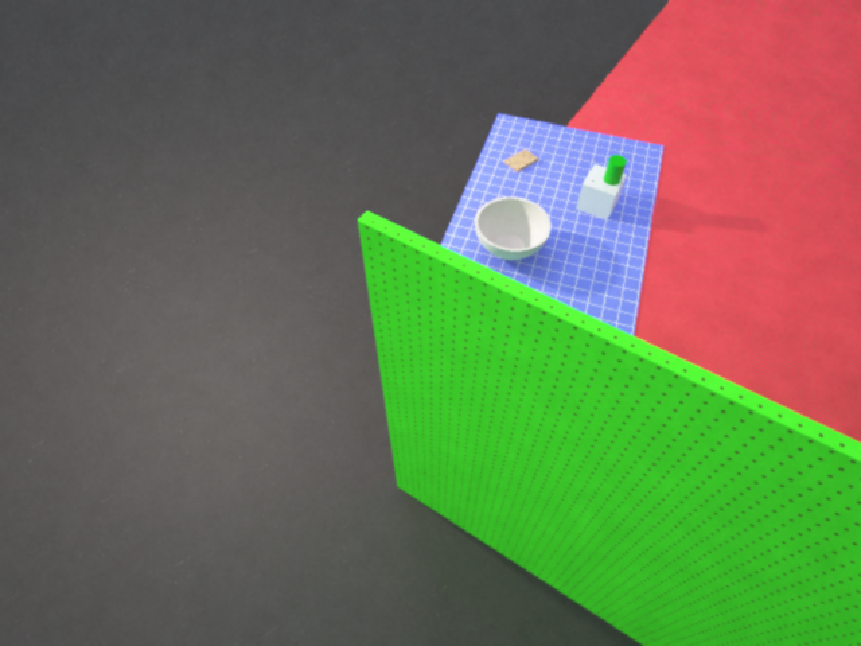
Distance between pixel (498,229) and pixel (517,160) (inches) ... 8.6 in
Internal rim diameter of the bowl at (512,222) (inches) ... 5.1 in
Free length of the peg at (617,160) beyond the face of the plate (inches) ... 1.8 in
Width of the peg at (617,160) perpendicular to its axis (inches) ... 1.3 in
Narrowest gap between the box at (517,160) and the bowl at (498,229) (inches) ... 6.1 in
